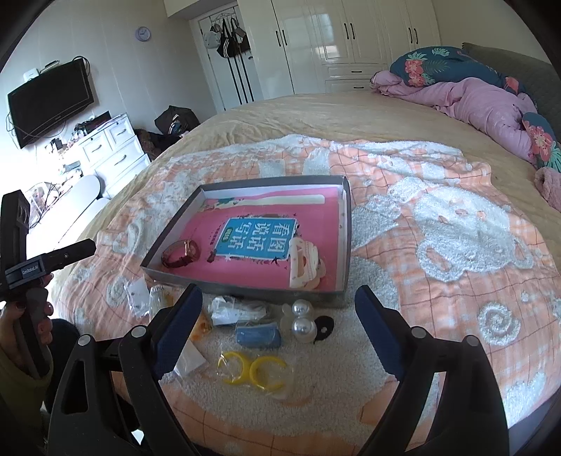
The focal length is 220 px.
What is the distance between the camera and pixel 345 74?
6.375ft

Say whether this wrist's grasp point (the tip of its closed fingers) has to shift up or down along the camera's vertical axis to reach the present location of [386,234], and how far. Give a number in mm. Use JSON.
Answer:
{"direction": "up", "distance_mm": 31}

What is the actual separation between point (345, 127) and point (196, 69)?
3.037m

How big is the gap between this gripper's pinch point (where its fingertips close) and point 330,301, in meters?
0.108

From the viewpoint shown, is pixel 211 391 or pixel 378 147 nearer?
pixel 211 391

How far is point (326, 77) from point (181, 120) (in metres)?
1.730

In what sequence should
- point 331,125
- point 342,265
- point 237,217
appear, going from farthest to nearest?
1. point 331,125
2. point 237,217
3. point 342,265

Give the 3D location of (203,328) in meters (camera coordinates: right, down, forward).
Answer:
(-0.089, 0.115, 0.225)

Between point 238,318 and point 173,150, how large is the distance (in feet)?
3.090

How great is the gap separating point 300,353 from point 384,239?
184 millimetres

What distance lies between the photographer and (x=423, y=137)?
21.00 inches

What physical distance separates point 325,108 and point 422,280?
0.987 metres

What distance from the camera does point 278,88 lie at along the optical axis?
7.309 feet

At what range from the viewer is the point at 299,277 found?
23.7 centimetres

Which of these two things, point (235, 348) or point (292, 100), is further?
point (292, 100)

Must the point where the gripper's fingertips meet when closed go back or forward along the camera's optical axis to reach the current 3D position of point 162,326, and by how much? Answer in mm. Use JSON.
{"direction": "back", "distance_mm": 55}

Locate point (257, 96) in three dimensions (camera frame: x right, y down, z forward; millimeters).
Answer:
(-319, -2066, 2852)

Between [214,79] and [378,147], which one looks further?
[214,79]

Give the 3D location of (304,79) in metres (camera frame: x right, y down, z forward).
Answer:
(0.313, -1.799, 2.093)

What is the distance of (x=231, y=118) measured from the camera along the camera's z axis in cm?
113.8

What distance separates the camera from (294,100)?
1.266m

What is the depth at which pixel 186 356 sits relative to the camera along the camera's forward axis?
20.3 centimetres

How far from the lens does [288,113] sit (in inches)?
37.42

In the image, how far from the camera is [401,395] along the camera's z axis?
41 mm

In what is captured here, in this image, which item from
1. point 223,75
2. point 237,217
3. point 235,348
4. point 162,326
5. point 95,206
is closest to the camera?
point 162,326

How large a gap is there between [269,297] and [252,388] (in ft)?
0.337

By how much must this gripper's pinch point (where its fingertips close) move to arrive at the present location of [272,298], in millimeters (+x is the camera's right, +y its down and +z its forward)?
(-8, 39, 103)
